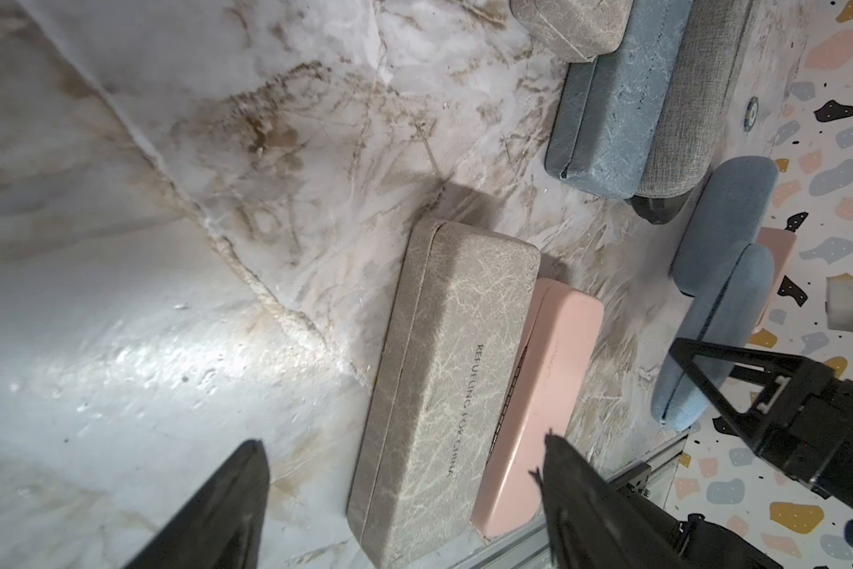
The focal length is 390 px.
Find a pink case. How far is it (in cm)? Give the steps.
Position in the image: (566, 314)
Edges: (505, 532), (572, 289)
Apparent size = sqrt((572 - 505)^2 + (532 - 289)^2) = 252 px
True size ≈ 15.8 cm
Distance from the camera = focal length * true size / apparent size = 390 * 15.8 / 252 = 24.5 cm
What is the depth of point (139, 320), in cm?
12.6
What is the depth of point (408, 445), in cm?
17.3
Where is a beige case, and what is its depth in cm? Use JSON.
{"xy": [470, 271], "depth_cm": 17.1}
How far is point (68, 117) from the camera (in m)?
0.10
